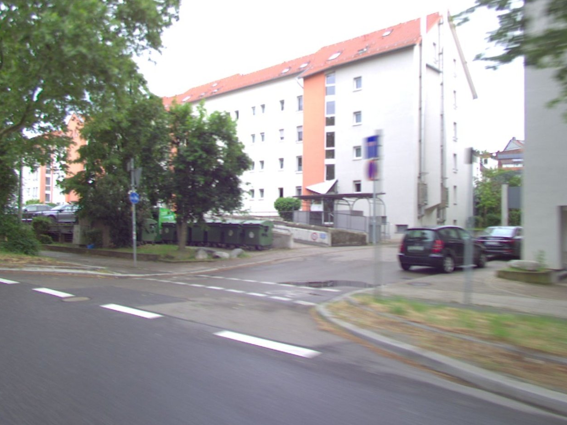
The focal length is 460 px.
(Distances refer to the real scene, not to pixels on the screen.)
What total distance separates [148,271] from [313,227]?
52.9 feet

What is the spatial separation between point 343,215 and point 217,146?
1310cm

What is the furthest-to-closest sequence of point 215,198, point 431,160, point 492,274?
point 431,160 → point 215,198 → point 492,274

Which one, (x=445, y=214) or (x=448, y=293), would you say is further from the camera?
(x=445, y=214)

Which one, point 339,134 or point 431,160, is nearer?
point 431,160

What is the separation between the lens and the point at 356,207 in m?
35.6

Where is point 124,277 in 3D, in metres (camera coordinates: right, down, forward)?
(-4.90, 1.95, 13.98)

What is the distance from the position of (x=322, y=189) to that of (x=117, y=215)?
57.2 feet

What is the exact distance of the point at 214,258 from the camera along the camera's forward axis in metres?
19.0

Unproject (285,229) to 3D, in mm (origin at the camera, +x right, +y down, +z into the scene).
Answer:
(100, 980, 26776)

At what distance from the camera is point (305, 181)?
124ft

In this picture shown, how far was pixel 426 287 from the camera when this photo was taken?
11806 millimetres

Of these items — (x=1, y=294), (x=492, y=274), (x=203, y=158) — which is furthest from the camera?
(x=203, y=158)

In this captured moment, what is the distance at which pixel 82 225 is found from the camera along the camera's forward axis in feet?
85.6

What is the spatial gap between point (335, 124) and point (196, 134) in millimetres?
20553

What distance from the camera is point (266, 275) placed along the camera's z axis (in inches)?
594

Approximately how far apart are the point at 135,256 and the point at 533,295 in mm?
15295

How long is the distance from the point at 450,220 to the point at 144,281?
30777 mm

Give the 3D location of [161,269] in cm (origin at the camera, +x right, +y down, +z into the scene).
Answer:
(-451, 204, 1679)

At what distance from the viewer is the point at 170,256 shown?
1877 cm

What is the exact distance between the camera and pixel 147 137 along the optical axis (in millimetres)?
18560

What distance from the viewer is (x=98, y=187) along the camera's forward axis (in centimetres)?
2253
